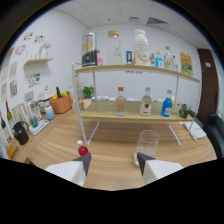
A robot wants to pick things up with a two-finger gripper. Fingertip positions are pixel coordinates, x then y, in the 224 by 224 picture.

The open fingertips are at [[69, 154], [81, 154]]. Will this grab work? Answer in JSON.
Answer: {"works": false, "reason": "misses"}

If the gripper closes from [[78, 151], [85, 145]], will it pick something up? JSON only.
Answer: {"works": true}

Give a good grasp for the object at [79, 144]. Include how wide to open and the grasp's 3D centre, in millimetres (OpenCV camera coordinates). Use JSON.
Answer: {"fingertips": [[76, 149], [86, 146]], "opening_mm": 39, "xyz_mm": [-108, 127, 281]}

